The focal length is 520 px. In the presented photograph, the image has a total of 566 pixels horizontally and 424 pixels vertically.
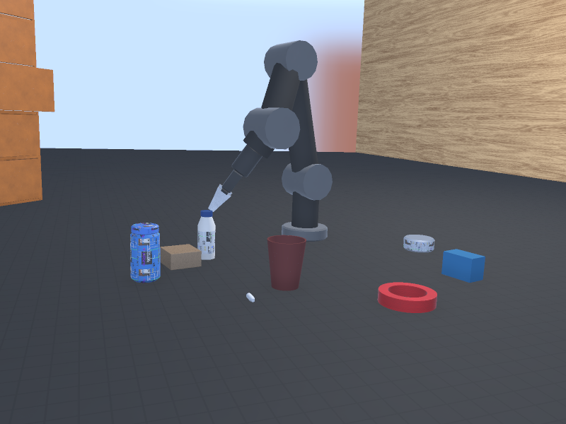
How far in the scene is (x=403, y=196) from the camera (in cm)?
257.0

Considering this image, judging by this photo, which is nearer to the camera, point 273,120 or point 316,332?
point 316,332

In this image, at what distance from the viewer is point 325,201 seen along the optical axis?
2.32m

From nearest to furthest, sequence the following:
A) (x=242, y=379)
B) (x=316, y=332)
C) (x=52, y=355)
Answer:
1. (x=242, y=379)
2. (x=52, y=355)
3. (x=316, y=332)

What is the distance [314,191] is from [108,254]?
0.59 m

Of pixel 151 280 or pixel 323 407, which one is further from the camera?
pixel 151 280

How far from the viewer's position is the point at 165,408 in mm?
635

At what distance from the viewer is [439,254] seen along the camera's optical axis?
1.45 metres

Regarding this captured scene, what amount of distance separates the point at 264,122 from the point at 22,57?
1.17m

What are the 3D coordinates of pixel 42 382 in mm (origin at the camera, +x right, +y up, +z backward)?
(-315, -223, -685)

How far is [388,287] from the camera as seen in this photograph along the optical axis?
1.06m

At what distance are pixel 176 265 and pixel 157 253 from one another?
0.11 meters

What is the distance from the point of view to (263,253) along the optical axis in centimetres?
138.7

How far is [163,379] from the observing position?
2.308 ft

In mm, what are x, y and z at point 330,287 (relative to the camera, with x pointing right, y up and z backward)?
(101, -161, -1123)

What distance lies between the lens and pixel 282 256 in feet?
3.50

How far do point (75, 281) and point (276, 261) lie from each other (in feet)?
1.40

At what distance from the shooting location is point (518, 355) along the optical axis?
817mm

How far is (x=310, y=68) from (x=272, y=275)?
2.117 feet

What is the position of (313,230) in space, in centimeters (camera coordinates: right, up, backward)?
(8.8, -5.3, -153.6)

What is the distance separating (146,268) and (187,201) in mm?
1106

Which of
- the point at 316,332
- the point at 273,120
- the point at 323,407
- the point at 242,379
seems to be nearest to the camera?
the point at 323,407

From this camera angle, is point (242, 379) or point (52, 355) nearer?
point (242, 379)
